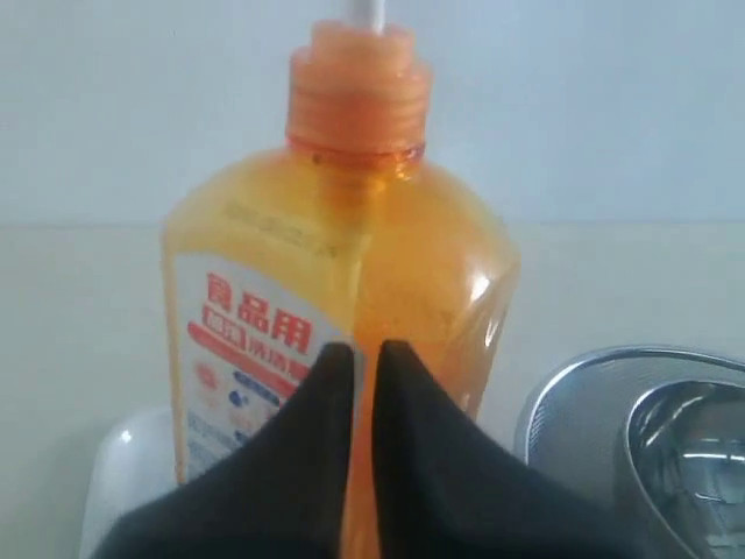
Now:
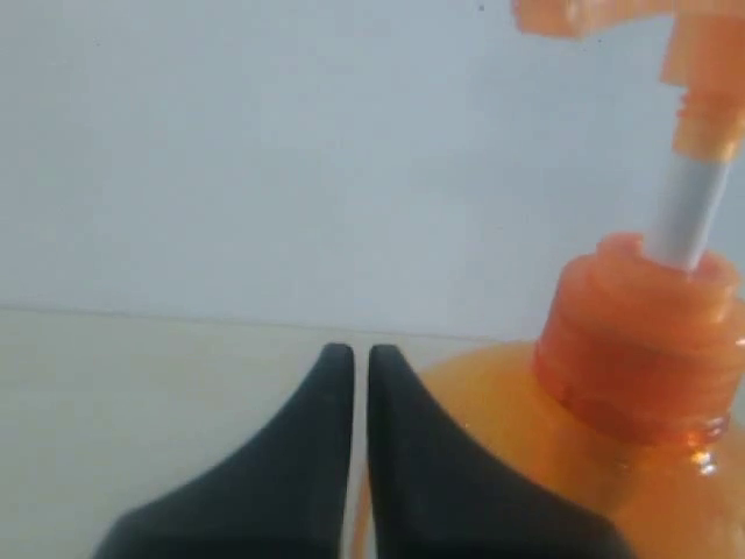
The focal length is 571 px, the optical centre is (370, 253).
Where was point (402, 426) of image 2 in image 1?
on the gripper
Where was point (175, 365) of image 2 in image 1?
[30, 270]
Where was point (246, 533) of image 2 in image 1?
on the gripper
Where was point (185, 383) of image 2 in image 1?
[43, 285]
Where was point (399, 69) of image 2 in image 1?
out of view
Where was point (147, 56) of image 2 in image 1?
out of view
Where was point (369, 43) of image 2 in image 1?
out of view
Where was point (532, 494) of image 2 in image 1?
on the gripper
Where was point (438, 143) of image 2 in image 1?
[277, 33]
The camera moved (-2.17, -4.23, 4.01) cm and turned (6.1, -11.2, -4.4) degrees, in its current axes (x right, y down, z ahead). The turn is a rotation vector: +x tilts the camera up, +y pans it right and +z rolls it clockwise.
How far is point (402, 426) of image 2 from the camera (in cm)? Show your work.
Match in image 1: it moves with the camera, so can't triangulate
Estimated depth: about 8.3 cm
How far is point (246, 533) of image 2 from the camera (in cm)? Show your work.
Match in image 1: it moves with the camera, so can't triangulate
Estimated depth: about 5.2 cm
